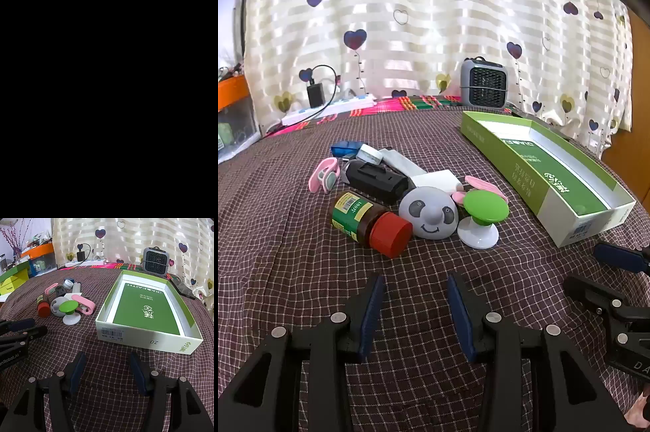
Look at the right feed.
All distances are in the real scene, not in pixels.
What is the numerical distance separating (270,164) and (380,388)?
32.0cm

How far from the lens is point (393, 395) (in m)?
0.07

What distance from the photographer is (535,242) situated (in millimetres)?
152

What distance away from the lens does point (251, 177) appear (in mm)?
197

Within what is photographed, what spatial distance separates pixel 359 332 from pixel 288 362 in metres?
0.03

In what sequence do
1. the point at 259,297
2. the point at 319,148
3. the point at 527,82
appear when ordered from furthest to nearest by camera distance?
the point at 527,82
the point at 319,148
the point at 259,297

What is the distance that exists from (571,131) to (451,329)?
0.89m

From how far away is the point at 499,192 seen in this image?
166 millimetres

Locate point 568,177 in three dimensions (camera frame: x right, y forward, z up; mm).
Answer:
(185, 234, 54)

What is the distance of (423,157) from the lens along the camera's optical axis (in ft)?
0.79

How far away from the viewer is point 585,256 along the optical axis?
14.2cm

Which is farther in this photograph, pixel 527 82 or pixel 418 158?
pixel 527 82

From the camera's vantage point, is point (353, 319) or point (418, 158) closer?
point (353, 319)

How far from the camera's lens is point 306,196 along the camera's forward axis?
18.1cm

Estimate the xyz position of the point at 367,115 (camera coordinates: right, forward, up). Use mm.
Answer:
(-136, 382, 216)

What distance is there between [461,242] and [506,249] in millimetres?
35

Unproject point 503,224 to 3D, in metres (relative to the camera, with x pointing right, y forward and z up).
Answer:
(0.058, 0.166, -0.007)

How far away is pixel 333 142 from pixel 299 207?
0.516 ft

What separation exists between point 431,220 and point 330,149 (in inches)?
8.56

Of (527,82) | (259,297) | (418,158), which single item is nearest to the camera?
(259,297)

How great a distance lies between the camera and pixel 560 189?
20.9 centimetres

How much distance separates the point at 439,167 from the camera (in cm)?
22.5

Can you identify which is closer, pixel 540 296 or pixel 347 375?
pixel 347 375
